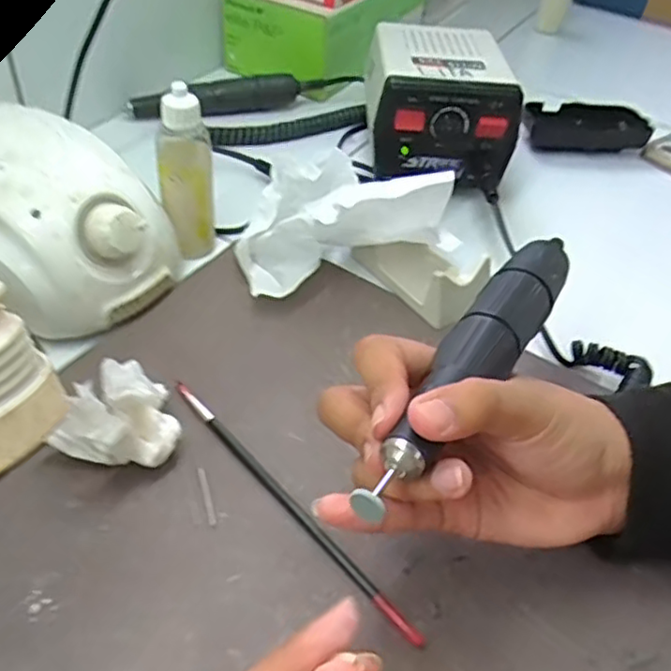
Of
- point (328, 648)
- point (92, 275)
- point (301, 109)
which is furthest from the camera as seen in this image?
point (301, 109)

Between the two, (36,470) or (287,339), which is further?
(287,339)

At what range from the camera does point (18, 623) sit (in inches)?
9.94

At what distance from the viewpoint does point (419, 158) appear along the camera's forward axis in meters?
0.48

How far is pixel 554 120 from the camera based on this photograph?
58.2 centimetres

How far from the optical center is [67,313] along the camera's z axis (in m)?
0.34

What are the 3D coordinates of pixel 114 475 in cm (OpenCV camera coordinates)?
(-10.1, 6.4, 30.1)

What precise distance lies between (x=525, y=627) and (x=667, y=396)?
117 mm

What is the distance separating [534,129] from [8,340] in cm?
49.1

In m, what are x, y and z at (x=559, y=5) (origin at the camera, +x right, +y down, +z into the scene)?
(0.264, -0.391, 0.776)

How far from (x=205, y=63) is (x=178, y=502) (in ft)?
1.57

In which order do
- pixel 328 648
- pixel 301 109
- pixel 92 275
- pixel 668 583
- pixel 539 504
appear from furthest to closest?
pixel 301 109, pixel 92 275, pixel 668 583, pixel 539 504, pixel 328 648

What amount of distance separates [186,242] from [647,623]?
12.45 inches

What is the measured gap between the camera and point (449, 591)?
0.906 ft

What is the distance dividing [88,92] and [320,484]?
48.7 centimetres

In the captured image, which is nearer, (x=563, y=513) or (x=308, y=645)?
(x=308, y=645)

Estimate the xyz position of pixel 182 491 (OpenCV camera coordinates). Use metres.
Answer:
(-0.069, 0.071, 0.297)

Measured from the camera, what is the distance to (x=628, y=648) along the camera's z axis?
0.27 metres

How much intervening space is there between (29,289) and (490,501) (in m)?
0.25

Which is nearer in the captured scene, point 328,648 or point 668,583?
point 328,648

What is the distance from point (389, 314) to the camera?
1.317 feet

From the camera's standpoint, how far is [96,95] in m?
0.62

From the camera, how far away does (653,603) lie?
27.9cm
